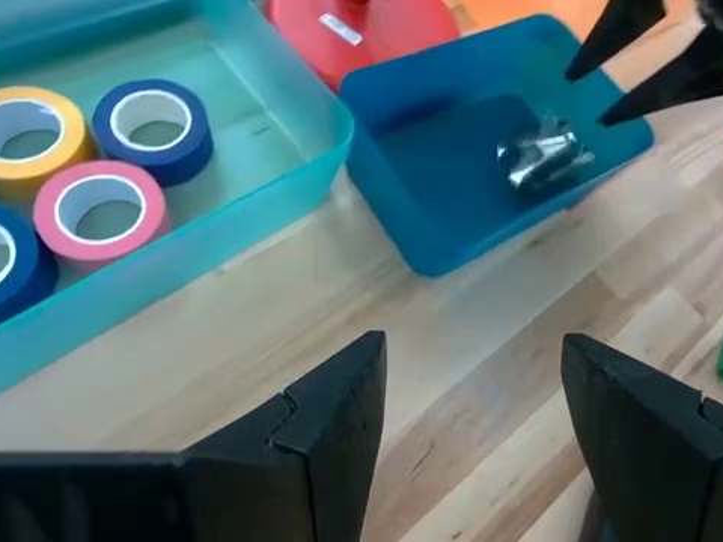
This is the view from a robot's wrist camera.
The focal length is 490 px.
### Are the gripper and the blue bin at [437, 103] aligned to within 20 mm?
1) Yes
2) No
2

### How far forward must the end effector still travel before its fingertips draw level with the blue bin at [437, 103]?
1) 1529 mm
2) 875 mm
3) 287 mm
4) 501 mm
3

### Which way is the tape at [152, 100], left or right of the gripper jaws?
1) right
2) left
2

### sideways offset the light teal tray at [70, 45] vs gripper
1) right by 240 mm
2) left by 240 mm
2

